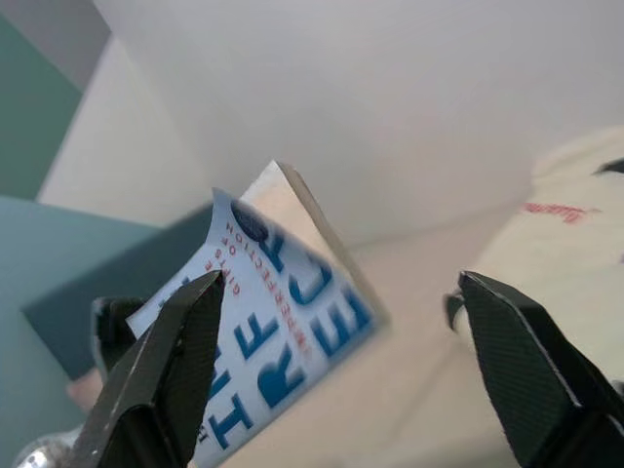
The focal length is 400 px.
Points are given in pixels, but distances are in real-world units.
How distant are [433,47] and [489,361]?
0.882 m

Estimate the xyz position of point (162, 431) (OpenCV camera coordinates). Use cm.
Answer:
(-2.6, 3.6, 6.9)

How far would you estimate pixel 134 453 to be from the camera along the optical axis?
0.216 feet

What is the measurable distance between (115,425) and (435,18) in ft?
3.071

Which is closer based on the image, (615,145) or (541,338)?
(541,338)

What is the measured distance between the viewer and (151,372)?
70 millimetres

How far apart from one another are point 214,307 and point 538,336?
0.075 meters

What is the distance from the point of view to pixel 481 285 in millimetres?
101

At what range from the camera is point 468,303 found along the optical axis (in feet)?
0.364

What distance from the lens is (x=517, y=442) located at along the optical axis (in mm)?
82

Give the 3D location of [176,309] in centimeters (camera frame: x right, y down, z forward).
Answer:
(-2.9, 1.8, 8.6)

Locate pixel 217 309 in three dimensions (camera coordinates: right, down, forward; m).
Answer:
(-0.025, 0.022, 0.107)

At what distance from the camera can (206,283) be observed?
0.339 feet

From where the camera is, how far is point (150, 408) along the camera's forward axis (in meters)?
0.065

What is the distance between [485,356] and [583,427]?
1.25 inches

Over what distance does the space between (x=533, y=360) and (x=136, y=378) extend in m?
0.075

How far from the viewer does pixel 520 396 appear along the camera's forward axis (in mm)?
83

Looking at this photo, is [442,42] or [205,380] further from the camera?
[442,42]

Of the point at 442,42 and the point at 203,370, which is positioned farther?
the point at 442,42

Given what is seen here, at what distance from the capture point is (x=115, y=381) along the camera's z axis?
0.227ft

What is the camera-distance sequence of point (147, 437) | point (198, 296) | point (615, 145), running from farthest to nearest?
point (615, 145) > point (198, 296) > point (147, 437)

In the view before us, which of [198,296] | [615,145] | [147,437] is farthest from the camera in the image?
[615,145]
